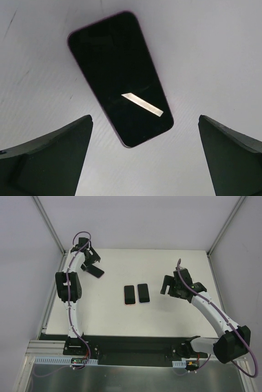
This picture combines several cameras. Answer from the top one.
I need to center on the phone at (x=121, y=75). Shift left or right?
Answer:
left
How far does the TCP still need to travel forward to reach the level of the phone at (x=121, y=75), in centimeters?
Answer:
5.4
